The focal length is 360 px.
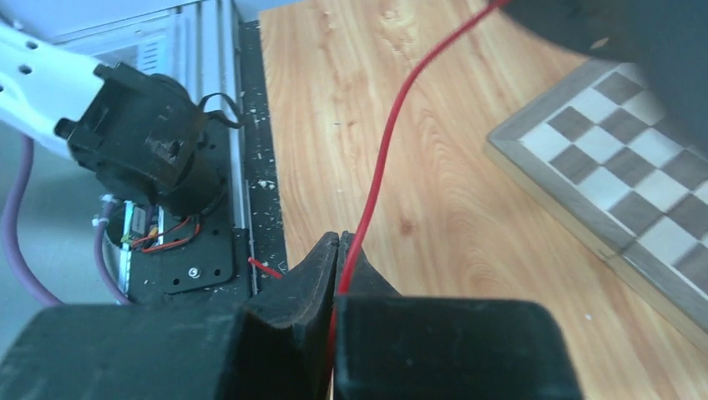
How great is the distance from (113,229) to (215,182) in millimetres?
125

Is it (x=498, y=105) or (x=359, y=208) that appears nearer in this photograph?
(x=359, y=208)

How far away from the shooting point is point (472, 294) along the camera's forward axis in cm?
30.3

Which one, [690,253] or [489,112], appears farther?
[489,112]

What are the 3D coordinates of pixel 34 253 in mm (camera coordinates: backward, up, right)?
(-371, -58, -330)

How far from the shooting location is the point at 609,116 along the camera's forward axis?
0.325m

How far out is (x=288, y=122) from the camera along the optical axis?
0.401 metres

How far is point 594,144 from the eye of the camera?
31.5cm

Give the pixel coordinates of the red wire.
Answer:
[390, 124]

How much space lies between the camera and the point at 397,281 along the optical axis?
0.315 m

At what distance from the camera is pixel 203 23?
49.0 centimetres

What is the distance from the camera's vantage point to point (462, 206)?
0.335 meters

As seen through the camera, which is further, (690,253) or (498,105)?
(498,105)

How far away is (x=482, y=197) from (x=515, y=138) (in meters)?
0.062

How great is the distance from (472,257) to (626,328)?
0.125 meters

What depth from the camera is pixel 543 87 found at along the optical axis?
1.232 feet

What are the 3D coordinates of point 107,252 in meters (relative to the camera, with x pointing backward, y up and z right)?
(-0.359, -0.056, -0.246)

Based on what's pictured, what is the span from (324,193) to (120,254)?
0.698 feet
